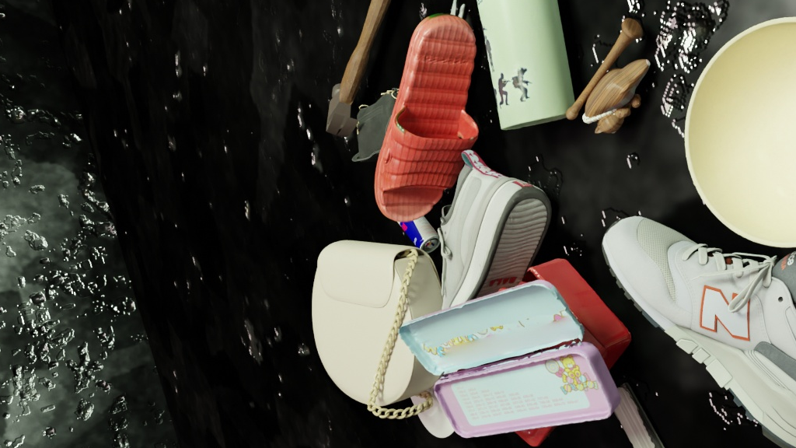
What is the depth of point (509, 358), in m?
0.691
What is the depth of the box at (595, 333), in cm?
76.2
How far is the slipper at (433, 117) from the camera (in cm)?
80.9
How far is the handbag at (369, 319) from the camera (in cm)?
93.0
